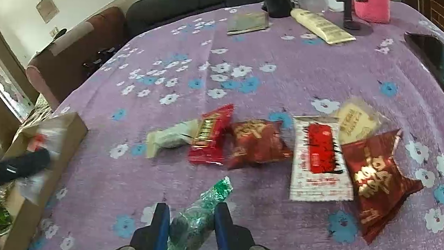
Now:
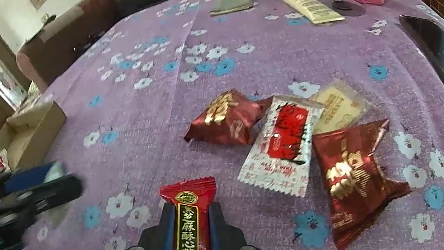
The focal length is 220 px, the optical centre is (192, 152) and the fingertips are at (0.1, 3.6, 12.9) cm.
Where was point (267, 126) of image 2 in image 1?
[302, 146]
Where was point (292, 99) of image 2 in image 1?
[315, 119]
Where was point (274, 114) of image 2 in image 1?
[303, 134]
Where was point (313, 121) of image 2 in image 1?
[337, 134]
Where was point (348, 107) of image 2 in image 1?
[366, 120]
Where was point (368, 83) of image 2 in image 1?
[380, 98]
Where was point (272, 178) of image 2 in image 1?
[320, 191]
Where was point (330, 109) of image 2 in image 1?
[350, 123]
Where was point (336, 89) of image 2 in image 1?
[354, 105]
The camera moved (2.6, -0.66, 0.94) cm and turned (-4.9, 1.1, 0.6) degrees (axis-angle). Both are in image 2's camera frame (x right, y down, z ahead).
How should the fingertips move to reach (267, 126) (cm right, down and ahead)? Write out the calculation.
Same point in image 1: (302, 146)
Lens distortion: too large to triangulate
Depth by eye ≈ 13.0 cm
Right of the camera ≈ 4.7 cm
Down from the camera ≈ -1.5 cm
Offset = (right, down, depth) − fingertips = (4.7, -1.5, 13.0) − (0.1, 3.6, 12.9) = (4.6, -5.1, 0.1) cm
Between the fingers? no
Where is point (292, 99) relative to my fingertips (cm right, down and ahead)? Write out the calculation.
Same point in image 1: (315, 119)
Lens distortion: too large to triangulate
Depth by eye ≈ 13.9 cm
Right of the camera ≈ 7.0 cm
Down from the camera ≈ -3.6 cm
Offset = (right, down, depth) − fingertips = (7.0, -3.6, 13.9) − (0.1, 3.6, 12.9) = (6.9, -7.2, 1.0) cm
Between the fingers? no
